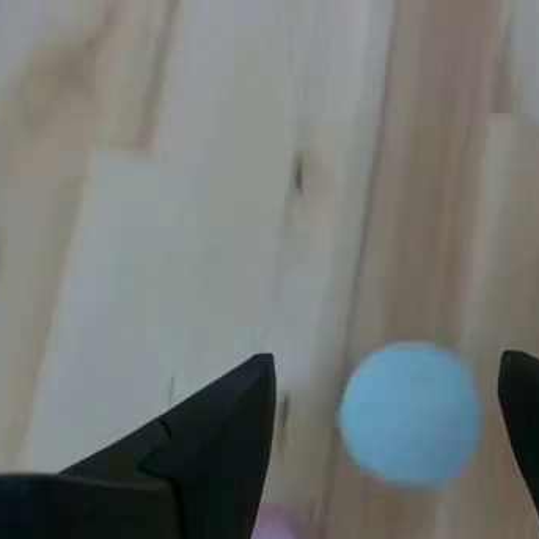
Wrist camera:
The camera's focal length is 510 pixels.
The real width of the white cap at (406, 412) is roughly 0.026 m.
